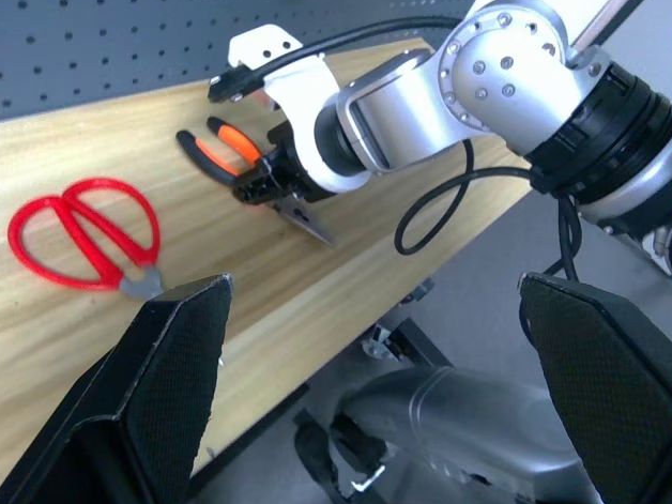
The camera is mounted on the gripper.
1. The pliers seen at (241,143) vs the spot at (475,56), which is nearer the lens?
The spot at (475,56), it seems.
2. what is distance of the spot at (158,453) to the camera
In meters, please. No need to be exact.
Maybe 0.07 meters.
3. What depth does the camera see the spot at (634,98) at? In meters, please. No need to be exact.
Looks like 0.18 meters.
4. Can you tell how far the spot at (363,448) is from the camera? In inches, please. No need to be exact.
I'd say 22 inches.
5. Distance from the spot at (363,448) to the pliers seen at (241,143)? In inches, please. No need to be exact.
About 16 inches, straight-line.
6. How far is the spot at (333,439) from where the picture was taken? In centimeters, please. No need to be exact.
60 centimeters.
